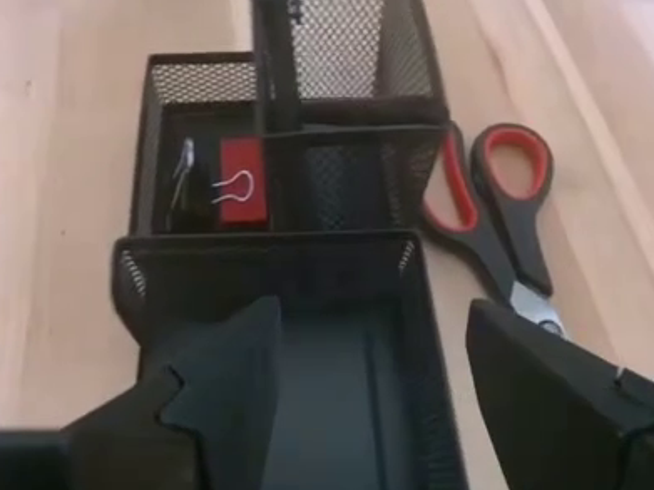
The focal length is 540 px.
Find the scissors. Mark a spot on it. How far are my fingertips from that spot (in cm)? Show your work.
Where the fingertips would meet: pixel (377, 338), depth: about 10.9 cm
Scissors: pixel (490, 238), depth: about 23.4 cm
Ahead = object depth - fingertip depth = 23.4 - 10.9 = 12.5 cm
Right of the fingertips: about 6.1 cm
Down from the fingertips: about -2.2 cm
Straight-line distance = sqrt(ahead^2 + right^2 + down^2) = sqrt(12.5^2 + 6.1^2 + (-2.2)^2) = 14.1 cm
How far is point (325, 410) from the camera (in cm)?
20.2
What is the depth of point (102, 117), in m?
0.267
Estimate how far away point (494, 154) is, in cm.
26.5
